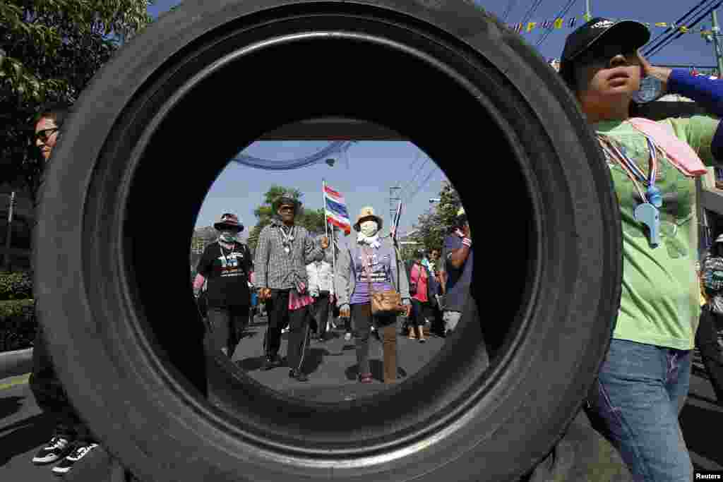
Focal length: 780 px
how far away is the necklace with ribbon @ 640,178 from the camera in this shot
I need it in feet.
8.6 ft
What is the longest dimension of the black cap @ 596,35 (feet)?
1.0 ft
